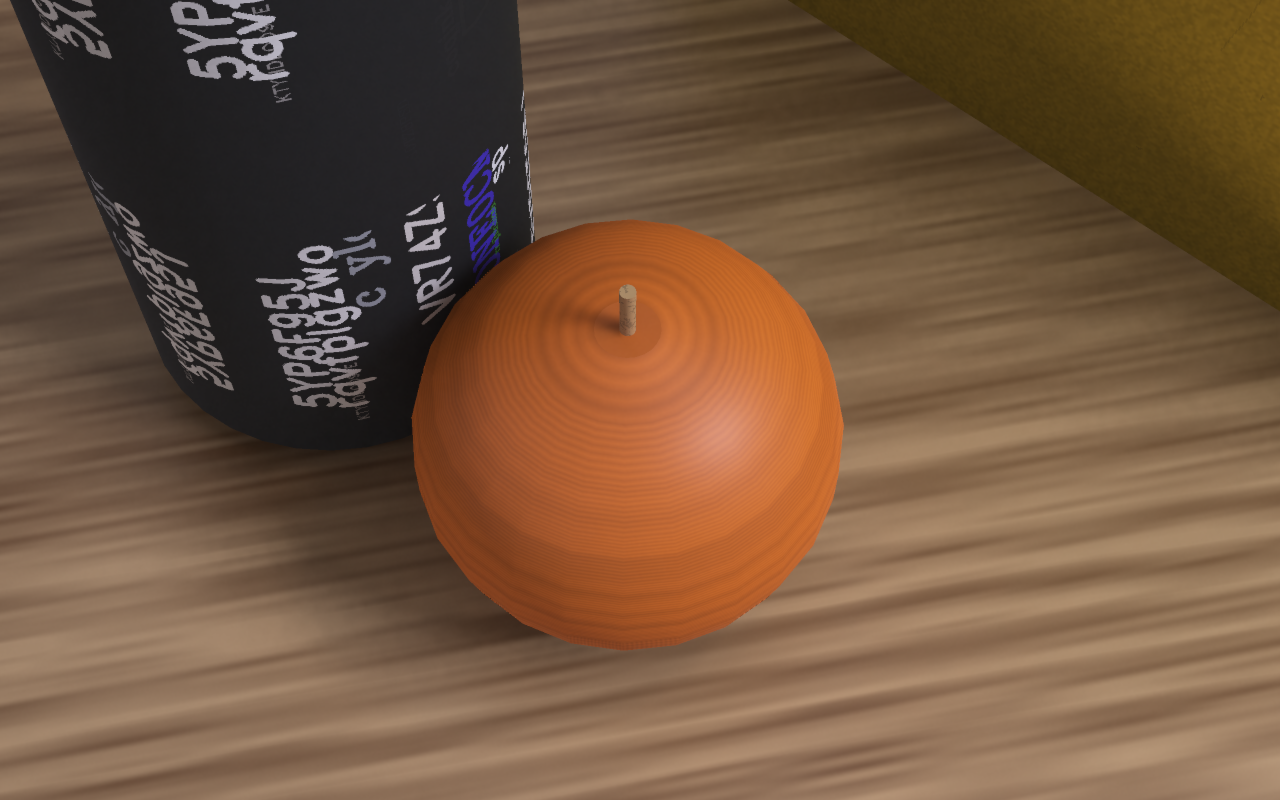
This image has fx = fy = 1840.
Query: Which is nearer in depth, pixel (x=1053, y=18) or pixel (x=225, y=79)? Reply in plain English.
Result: It looks like pixel (x=225, y=79) is nearer.
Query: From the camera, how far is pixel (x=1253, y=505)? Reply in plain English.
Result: Approximately 13.2 inches.
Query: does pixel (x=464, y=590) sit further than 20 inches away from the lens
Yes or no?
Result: no
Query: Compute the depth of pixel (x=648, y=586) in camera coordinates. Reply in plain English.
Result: It's about 10.9 inches away.
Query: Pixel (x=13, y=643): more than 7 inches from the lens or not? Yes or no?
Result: yes
